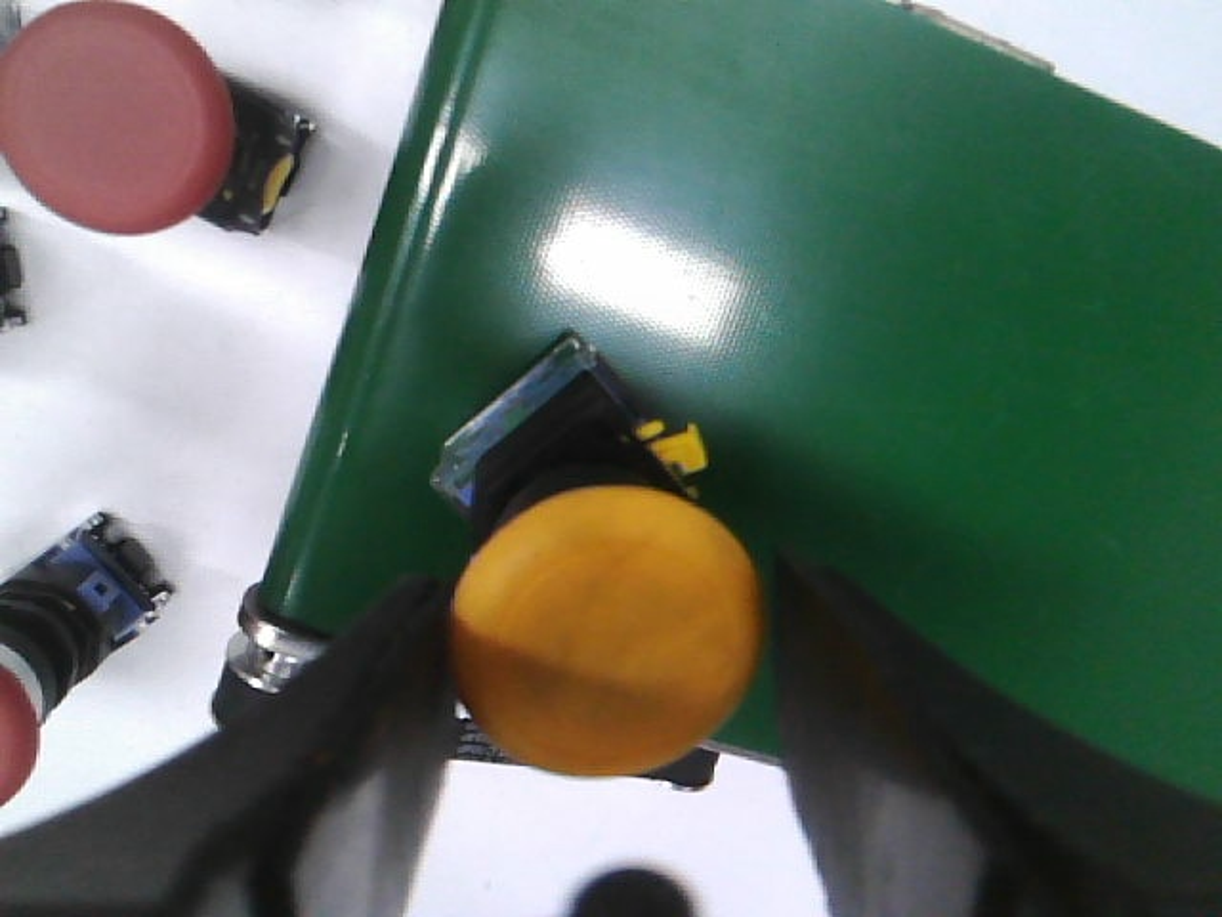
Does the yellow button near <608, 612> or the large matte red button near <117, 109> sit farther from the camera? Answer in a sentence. Between the yellow button near <608, 612> and the large matte red button near <117, 109>, the object deeper in the scene is the large matte red button.
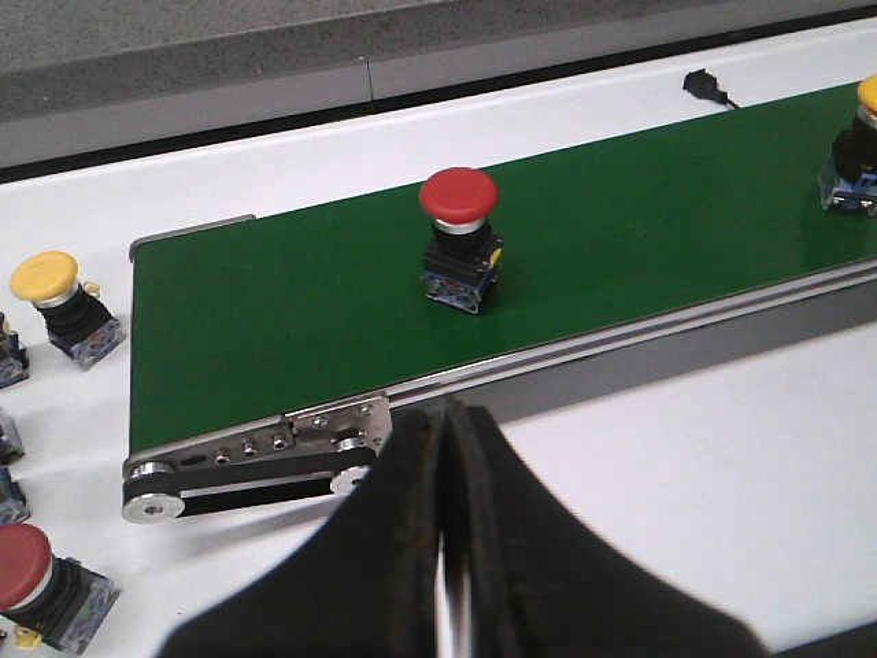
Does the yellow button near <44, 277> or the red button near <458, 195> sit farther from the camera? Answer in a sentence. Between the yellow button near <44, 277> and the red button near <458, 195>, the object deeper in the scene is the yellow button.
